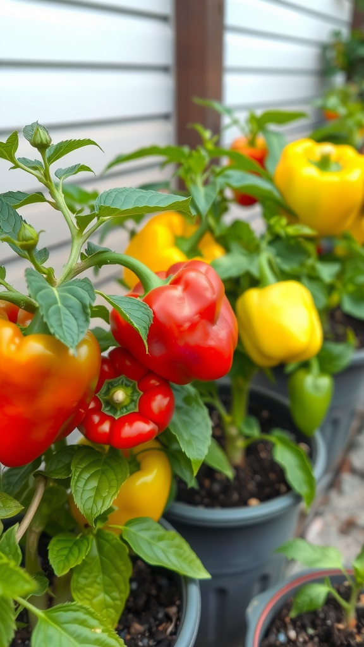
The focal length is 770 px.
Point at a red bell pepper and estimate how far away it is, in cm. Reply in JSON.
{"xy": [184, 325], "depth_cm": 52.6}
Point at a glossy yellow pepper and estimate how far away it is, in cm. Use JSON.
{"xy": [165, 244], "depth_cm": 70.7}
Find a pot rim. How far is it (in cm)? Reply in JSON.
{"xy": [249, 512], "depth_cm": 75.8}
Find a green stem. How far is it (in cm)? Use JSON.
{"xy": [115, 261], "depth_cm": 51.3}
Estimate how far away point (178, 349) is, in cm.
53.1
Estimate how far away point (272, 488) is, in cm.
85.2
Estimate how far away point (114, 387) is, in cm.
55.4
